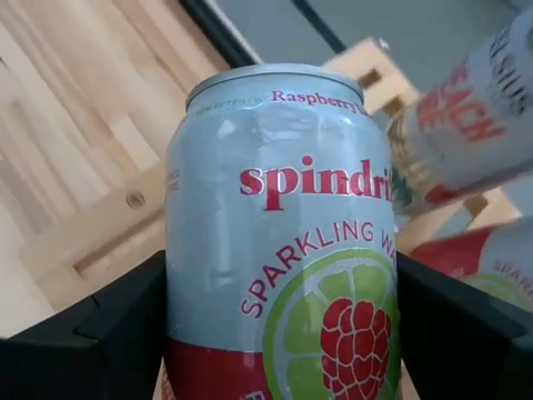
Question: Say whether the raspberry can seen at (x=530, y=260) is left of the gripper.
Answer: no

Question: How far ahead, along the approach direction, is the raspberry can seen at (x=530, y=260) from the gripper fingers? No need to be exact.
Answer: Roughly 2 cm.

